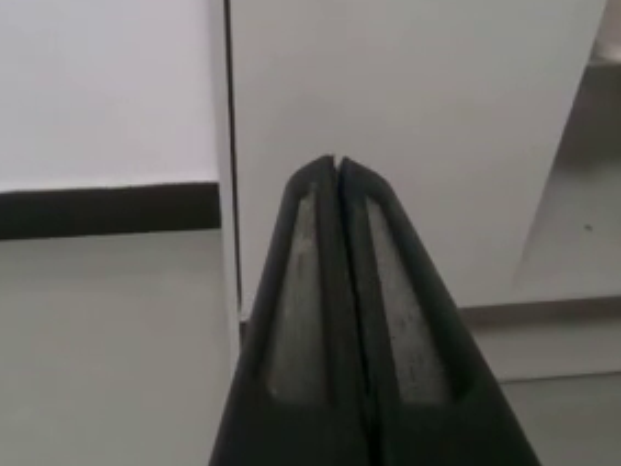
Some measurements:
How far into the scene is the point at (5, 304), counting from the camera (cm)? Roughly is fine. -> The camera is 71 centimetres from the point at (5, 304).
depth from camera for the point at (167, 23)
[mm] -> Estimated at 642 millimetres.
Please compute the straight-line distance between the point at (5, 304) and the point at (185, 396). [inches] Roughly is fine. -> About 9 inches, straight-line.
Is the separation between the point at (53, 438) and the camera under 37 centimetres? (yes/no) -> No
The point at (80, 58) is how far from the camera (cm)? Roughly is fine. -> About 65 centimetres from the camera.
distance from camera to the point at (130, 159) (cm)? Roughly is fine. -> I'd say 73 centimetres.
